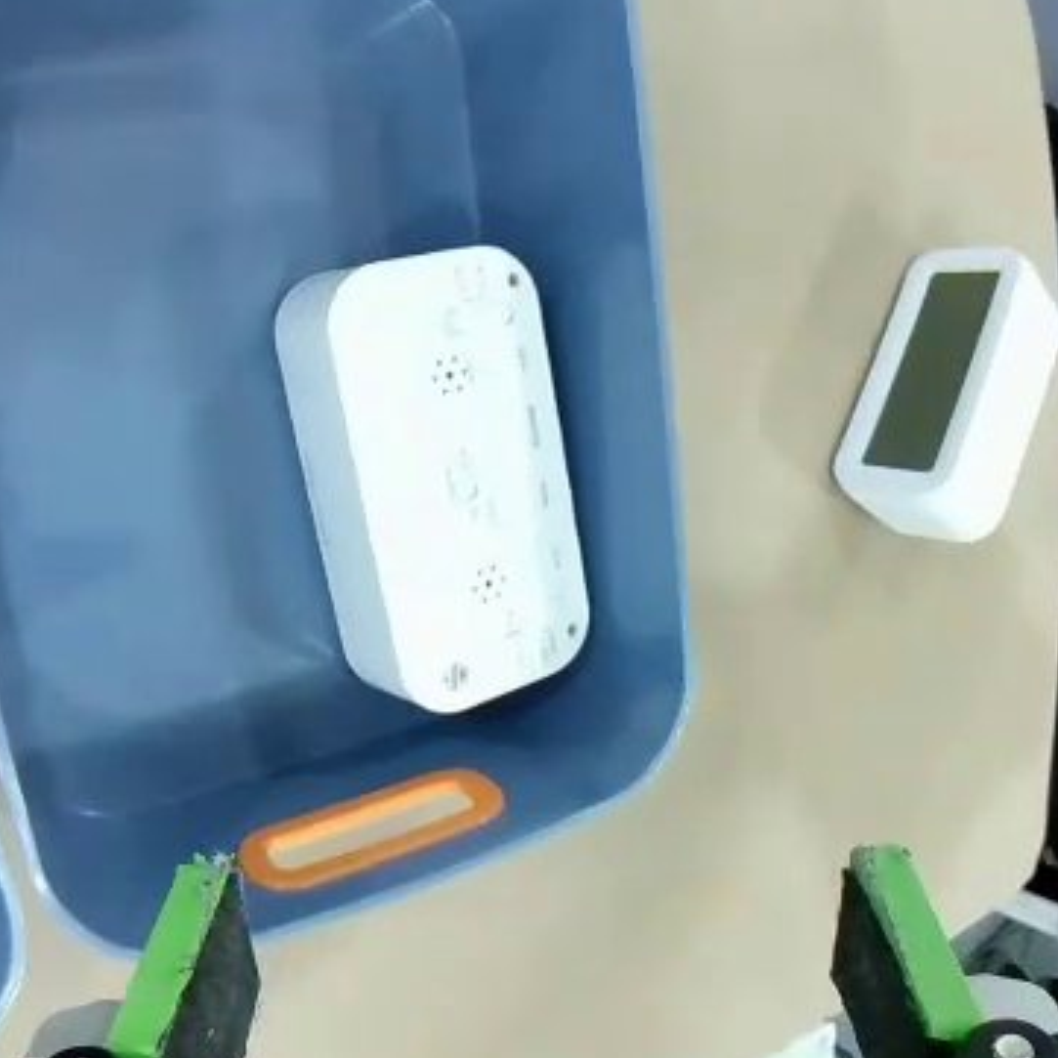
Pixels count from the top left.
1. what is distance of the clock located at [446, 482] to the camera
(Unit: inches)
about 12.3 inches
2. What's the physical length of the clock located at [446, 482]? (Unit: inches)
about 5.4 inches
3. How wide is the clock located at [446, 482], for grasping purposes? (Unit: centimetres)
about 8.0 centimetres
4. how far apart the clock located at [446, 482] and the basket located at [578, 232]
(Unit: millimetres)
about 88 millimetres
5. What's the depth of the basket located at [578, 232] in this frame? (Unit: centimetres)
about 31.7 centimetres
